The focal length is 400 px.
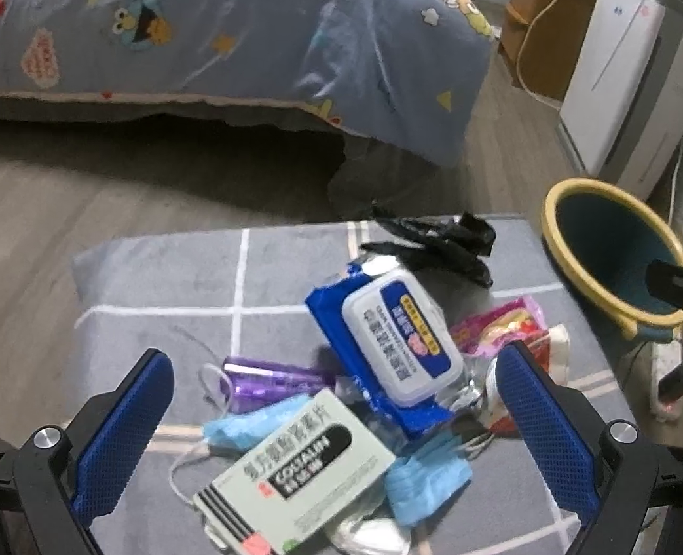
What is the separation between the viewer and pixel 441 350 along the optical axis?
11.45 inches

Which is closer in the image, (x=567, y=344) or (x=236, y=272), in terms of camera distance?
(x=567, y=344)

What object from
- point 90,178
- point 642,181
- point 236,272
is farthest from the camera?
point 642,181

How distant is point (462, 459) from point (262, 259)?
268mm

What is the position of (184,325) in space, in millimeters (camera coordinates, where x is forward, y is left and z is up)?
(350, 143, -46)

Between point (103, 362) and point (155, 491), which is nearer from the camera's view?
point (155, 491)

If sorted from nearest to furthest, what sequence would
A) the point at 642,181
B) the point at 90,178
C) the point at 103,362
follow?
the point at 103,362
the point at 90,178
the point at 642,181

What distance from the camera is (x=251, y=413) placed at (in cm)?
29.0

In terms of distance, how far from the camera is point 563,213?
509mm

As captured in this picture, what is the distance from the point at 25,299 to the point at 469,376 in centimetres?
73.6

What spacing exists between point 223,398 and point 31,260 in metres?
0.625

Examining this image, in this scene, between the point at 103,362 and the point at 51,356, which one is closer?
the point at 103,362

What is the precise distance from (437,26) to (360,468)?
58.6 cm

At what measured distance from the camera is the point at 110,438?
7.4 cm

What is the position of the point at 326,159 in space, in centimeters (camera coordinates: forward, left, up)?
(89.8, 3.4, 26.9)

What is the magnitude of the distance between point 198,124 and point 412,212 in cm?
60.2

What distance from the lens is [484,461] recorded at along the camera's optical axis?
0.292m

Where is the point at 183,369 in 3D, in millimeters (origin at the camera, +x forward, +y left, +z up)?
(322, 135, -82)

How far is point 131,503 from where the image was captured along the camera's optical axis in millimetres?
242

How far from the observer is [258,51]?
0.590 meters

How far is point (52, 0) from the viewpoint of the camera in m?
0.558

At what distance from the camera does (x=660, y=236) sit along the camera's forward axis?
462 millimetres

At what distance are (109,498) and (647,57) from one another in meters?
1.084
